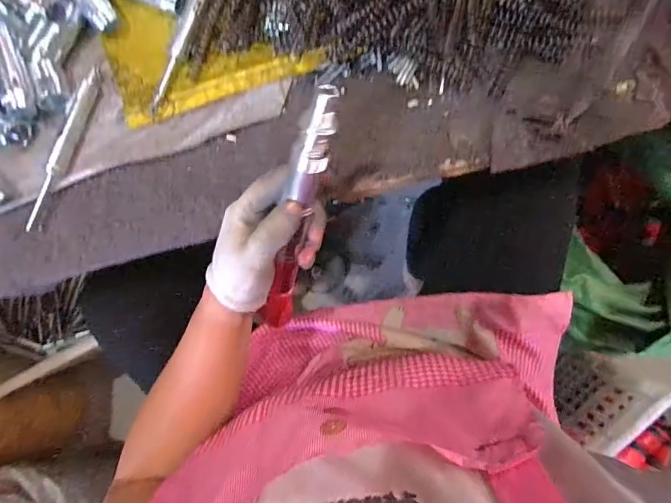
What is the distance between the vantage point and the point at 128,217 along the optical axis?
1.347 feet

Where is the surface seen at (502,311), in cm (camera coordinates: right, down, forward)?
(19.5, 6.9, 51.4)

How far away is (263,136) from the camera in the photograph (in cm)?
39.2

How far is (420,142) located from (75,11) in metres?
0.326

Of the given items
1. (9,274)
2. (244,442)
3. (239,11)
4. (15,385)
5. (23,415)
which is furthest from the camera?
(23,415)

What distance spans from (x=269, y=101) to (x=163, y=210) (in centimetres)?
14.0

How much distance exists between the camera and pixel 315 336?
0.580m

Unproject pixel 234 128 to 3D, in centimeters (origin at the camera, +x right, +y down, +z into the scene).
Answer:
(-9.1, -11.1, 39.9)

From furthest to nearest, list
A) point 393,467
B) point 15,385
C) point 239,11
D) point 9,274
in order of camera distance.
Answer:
point 15,385
point 9,274
point 239,11
point 393,467

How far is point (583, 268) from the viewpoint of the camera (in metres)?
0.622

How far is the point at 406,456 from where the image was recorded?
0.267 meters

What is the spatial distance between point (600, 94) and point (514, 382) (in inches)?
9.69

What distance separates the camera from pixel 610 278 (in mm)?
611

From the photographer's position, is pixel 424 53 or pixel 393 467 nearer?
pixel 393 467

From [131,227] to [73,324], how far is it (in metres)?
0.586

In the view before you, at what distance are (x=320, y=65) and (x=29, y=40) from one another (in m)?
0.256

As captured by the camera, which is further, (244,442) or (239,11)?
(239,11)

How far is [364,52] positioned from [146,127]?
8.12 inches

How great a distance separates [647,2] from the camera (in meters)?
0.370

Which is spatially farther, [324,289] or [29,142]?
[324,289]

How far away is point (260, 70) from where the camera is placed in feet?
1.274

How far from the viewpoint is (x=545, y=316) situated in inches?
20.71

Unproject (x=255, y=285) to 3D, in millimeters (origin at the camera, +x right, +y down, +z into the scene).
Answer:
(-62, 26, 341)
